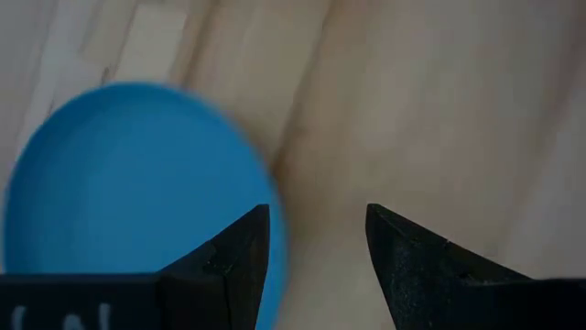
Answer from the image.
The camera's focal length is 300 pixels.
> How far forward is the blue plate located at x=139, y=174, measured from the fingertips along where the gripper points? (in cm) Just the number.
9.3
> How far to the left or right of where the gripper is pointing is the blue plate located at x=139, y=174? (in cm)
left by 11.8
